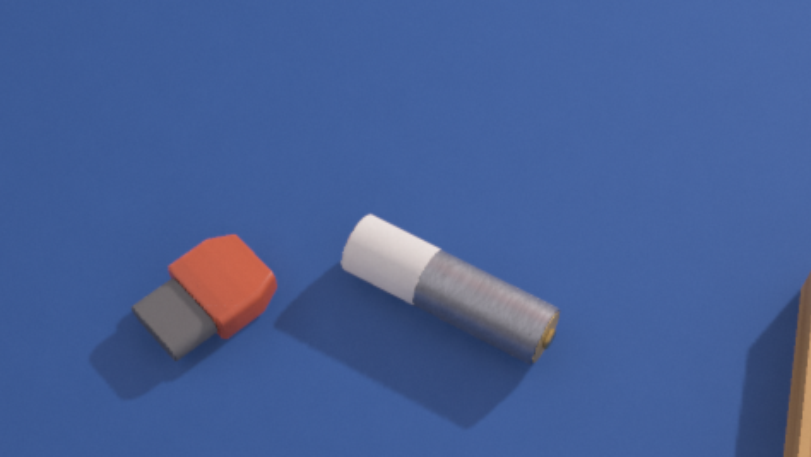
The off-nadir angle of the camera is 32 deg.
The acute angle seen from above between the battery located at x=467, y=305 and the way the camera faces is 58 deg.
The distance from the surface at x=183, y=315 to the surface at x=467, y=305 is 64 mm.
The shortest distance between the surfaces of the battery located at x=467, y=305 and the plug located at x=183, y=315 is 15 mm.
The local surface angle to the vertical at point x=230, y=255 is 81 deg.
